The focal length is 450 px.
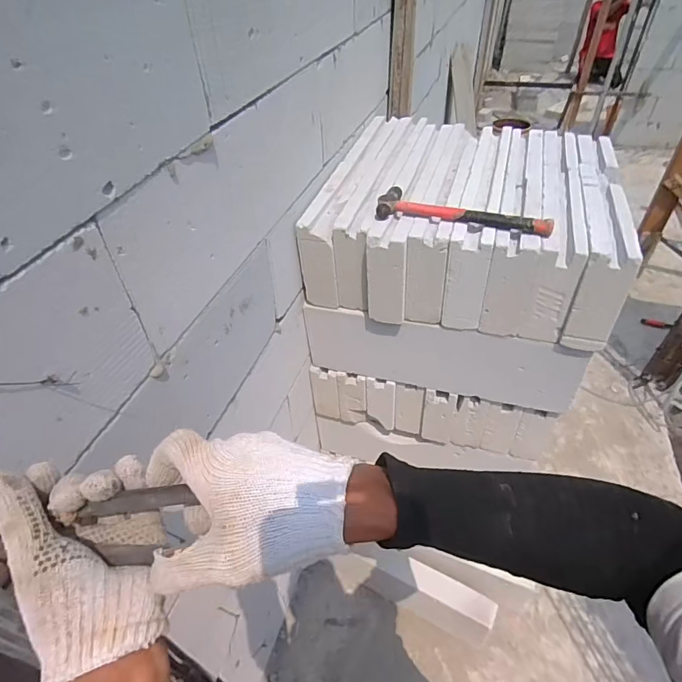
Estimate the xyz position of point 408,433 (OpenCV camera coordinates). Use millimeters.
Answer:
(181, 246, 1192)

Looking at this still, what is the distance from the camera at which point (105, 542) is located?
32.8 centimetres

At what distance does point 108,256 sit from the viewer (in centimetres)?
45.0

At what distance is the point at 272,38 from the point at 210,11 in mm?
156

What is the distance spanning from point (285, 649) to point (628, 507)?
1348 millimetres

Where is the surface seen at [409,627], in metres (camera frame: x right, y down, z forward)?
(0.208, 0.870, 1.356)

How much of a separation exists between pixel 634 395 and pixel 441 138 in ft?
4.93

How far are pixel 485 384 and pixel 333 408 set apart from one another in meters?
0.42

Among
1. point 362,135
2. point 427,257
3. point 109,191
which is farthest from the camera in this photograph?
point 362,135

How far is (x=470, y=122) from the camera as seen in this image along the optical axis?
2.52m

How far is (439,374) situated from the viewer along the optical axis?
1.01 meters

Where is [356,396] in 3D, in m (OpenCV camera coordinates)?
(0.039, 0.142, 1.141)

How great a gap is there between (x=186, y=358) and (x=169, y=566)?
36.1cm

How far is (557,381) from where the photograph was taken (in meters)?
0.90

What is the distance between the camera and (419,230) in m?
0.80

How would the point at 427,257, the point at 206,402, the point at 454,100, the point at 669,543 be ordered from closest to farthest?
the point at 669,543, the point at 206,402, the point at 427,257, the point at 454,100

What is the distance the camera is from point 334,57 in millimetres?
872

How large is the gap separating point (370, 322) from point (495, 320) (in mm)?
251

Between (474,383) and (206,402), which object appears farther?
(474,383)

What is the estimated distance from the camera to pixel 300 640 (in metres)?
1.35

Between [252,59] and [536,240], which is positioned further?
[536,240]

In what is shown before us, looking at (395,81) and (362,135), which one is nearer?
(362,135)

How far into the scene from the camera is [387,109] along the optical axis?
1272 millimetres
